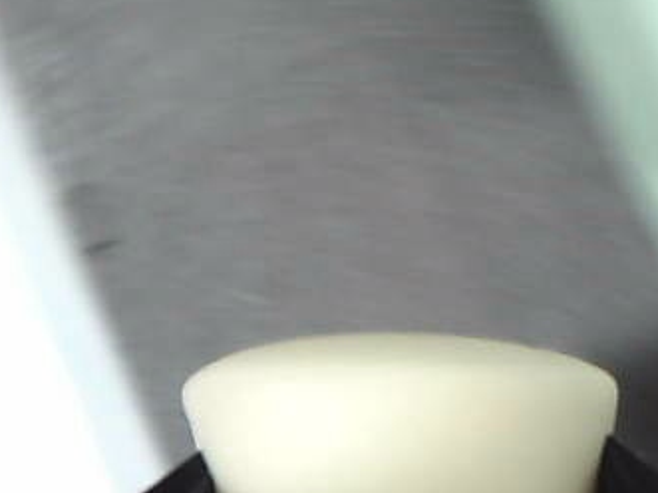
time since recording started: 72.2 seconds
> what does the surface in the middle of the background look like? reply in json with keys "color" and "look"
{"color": "grey", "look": "blurry with faint streaks"}
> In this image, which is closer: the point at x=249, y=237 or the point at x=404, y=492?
For the point at x=249, y=237 versus the point at x=404, y=492, closer to the camera is the point at x=404, y=492.
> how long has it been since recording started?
72.2 seconds
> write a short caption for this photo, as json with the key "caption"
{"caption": "a smooth cream-coloured object close to the camera, above a blurry grey surface"}
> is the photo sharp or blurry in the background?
the background is blurry.
